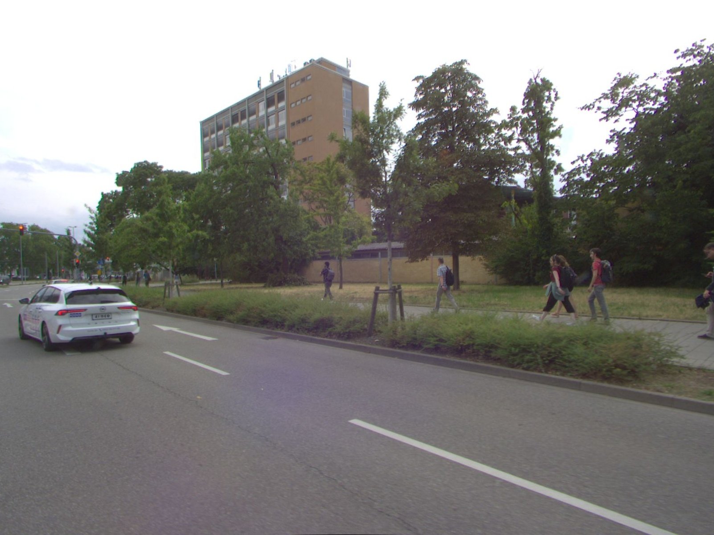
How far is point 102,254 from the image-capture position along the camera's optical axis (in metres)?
30.8

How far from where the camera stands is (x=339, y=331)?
10173 millimetres

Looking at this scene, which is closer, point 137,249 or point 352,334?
point 352,334

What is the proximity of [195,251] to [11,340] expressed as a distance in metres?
21.7

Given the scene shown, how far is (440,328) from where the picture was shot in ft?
26.9

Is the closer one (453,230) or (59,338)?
(59,338)

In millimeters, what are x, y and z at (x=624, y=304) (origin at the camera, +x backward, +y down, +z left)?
(-14434, 1164, -8625)

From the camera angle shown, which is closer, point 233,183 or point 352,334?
point 352,334

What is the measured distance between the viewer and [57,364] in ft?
25.2

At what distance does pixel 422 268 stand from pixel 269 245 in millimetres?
12338

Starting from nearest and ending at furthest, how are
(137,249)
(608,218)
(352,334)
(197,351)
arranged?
(197,351)
(352,334)
(608,218)
(137,249)

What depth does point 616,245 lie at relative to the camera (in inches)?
893

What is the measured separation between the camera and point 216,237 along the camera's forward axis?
35074 millimetres

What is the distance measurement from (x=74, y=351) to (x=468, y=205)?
1907 cm

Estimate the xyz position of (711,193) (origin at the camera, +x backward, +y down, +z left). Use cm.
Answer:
(-2060, -324, -1616)

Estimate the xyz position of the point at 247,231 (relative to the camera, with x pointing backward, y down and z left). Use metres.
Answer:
(-31.88, -2.56, 8.05)

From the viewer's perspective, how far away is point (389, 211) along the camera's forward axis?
31.6 ft

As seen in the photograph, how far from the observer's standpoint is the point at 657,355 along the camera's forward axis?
623 centimetres

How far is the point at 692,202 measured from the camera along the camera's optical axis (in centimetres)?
1739

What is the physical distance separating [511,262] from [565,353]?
2290 centimetres

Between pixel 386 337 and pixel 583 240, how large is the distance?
19.6 m

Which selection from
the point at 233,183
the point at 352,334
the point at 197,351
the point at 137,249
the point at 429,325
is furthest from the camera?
the point at 137,249

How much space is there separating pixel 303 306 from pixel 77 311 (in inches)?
205
